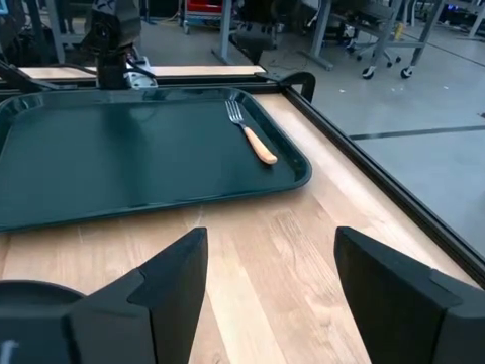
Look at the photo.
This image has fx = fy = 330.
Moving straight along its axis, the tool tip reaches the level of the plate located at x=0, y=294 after 12.6cm.
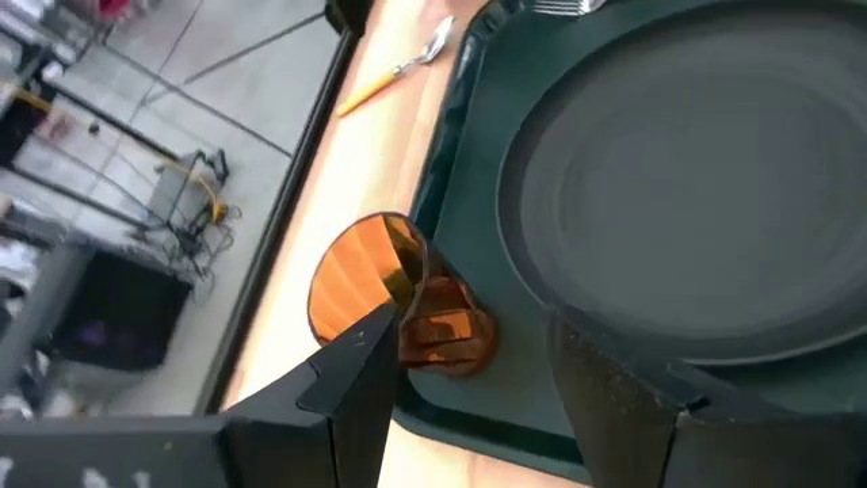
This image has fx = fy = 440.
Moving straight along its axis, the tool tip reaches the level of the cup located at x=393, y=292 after 18.1cm.
